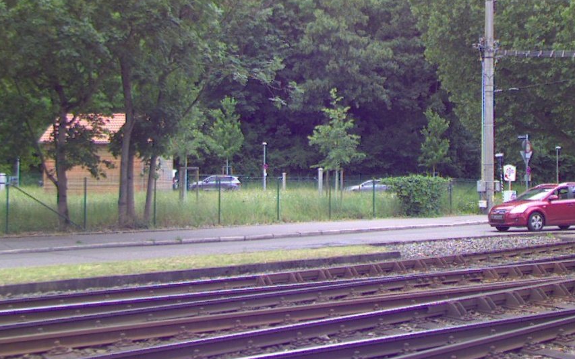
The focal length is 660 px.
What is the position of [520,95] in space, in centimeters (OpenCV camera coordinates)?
(1520, -524, 4257)

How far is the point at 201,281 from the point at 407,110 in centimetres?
5538

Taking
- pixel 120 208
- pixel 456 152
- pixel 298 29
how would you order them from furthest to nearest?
pixel 456 152 > pixel 298 29 > pixel 120 208

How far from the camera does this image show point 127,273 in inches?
390

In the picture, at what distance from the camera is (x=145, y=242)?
16997mm

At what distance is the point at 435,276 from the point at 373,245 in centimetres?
305

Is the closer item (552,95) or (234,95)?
(552,95)

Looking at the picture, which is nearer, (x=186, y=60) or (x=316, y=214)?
(x=186, y=60)

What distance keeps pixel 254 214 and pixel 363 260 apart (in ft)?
43.5

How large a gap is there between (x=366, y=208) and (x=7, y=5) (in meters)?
15.8

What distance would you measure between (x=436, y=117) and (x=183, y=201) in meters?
37.1

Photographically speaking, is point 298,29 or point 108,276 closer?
point 108,276

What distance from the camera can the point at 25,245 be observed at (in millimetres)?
16705

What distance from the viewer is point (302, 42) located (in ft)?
188

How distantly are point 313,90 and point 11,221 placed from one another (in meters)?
40.0

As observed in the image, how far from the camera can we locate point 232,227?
21.0 m

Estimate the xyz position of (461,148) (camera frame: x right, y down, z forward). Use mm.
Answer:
(16980, -2886, 63917)

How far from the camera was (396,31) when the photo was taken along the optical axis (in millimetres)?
67381

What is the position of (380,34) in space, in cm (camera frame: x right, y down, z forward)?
(886, -1331, 6245)

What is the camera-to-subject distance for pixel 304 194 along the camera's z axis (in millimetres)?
27127

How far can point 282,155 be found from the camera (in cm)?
5967

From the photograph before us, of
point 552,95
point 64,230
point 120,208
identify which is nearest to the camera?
point 64,230

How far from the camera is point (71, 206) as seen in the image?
2274 cm
